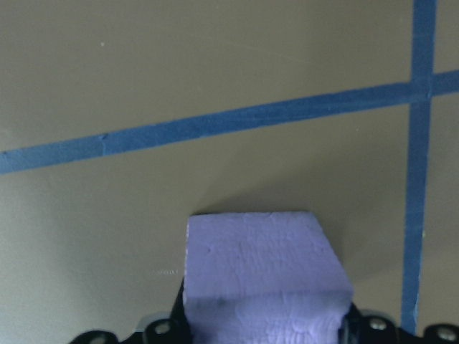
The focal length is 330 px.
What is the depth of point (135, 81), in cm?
13.8
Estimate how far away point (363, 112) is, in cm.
14.8
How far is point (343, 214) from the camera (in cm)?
16.6
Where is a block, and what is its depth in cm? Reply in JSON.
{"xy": [267, 282], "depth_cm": 11.4}
